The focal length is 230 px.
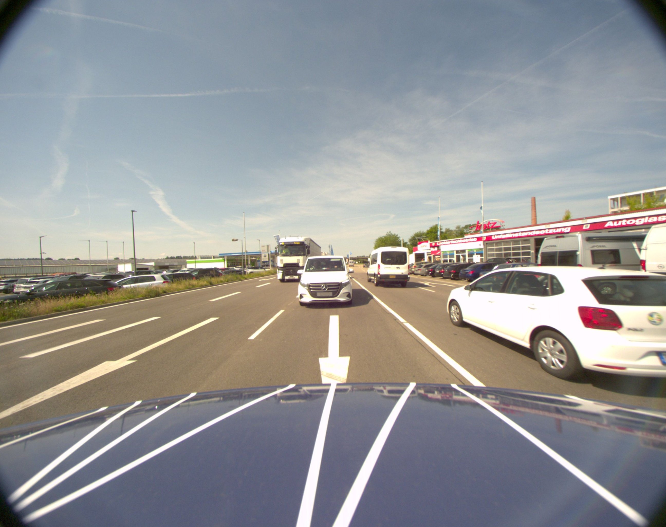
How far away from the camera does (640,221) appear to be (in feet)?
64.1

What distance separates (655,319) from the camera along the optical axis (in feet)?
7.11

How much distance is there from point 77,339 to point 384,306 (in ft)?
28.5

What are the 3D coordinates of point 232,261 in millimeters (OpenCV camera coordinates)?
(-32236, -1449, 74335)

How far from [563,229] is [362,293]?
84.4 ft

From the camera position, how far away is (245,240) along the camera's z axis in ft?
91.3

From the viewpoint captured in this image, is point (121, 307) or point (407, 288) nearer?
point (121, 307)

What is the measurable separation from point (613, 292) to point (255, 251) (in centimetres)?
7049

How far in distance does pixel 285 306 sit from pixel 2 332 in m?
7.58

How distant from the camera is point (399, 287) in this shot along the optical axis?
13.9m

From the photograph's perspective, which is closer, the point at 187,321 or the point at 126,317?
the point at 187,321

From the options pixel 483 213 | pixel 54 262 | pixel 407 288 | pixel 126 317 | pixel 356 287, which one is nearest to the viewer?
pixel 126 317

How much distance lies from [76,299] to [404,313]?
12.0 metres

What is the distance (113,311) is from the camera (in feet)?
29.0

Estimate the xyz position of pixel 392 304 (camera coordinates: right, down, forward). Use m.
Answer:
(2.30, 1.51, 9.19)

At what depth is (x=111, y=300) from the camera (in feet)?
32.9

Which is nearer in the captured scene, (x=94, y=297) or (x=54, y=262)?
(x=94, y=297)

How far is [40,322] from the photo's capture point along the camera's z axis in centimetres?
711

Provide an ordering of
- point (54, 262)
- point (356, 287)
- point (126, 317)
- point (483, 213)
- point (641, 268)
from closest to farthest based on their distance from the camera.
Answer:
point (126, 317), point (641, 268), point (356, 287), point (483, 213), point (54, 262)

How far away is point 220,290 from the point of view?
15.1 m

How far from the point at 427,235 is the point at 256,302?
66.2 m

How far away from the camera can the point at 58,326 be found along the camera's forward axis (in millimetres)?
6750

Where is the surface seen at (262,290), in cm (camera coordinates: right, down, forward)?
(-455, 155, 1485)
